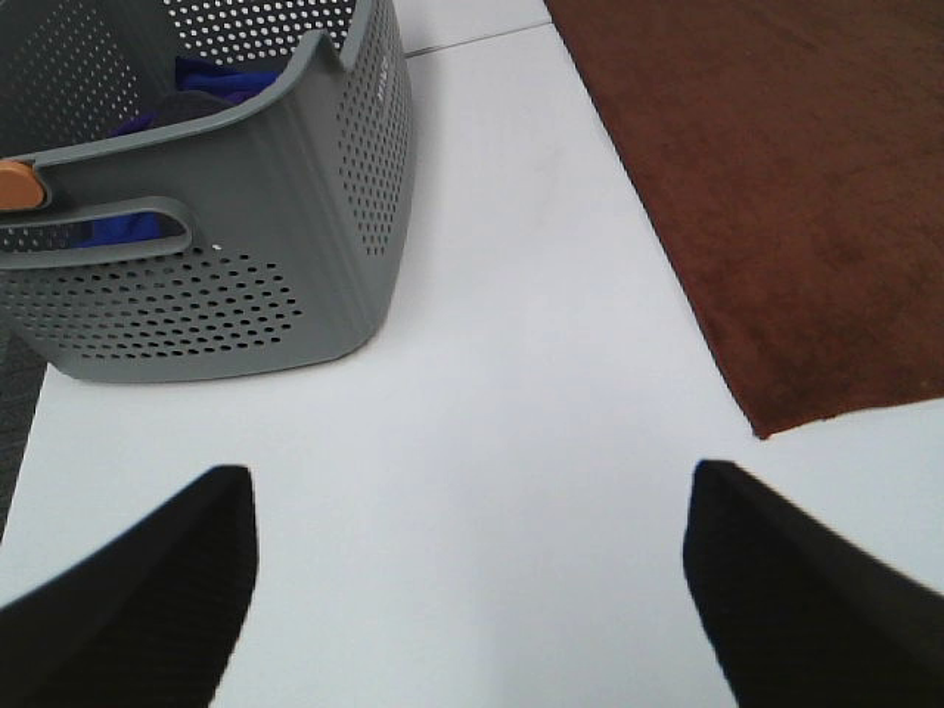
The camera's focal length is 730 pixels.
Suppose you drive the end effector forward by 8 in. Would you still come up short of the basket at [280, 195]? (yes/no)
yes
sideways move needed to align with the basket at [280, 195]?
left 3.6 in
